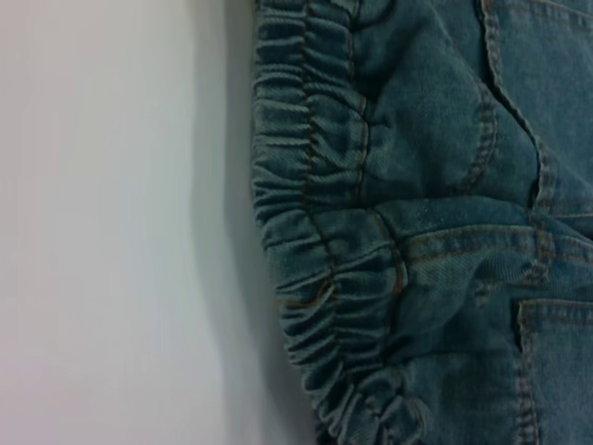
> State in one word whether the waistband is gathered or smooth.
Gathered
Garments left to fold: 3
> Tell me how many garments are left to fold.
There are 3 garments left to fold.
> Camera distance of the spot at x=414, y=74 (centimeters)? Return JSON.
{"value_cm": 20.8}
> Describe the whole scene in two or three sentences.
A blue denim garment with a gathered, elastic waistband lies on a plain white surface. It fills the right side of the view, with brownish stitching along its seams and pockets. The left side is bare except for a soft shadow beside the garment.
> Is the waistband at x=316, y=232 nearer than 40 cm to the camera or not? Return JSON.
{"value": true}
